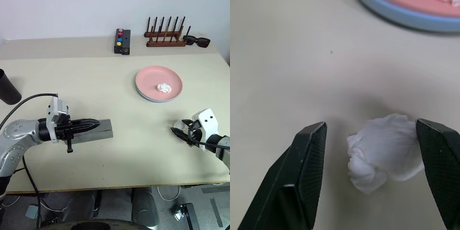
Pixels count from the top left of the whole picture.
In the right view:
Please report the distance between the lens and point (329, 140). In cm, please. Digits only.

11.7

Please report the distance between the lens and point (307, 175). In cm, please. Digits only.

6.6

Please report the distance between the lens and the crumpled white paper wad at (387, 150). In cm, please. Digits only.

9.7

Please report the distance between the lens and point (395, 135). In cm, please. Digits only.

9.8

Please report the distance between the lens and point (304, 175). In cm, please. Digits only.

6.3

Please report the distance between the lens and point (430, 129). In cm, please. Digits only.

8.0

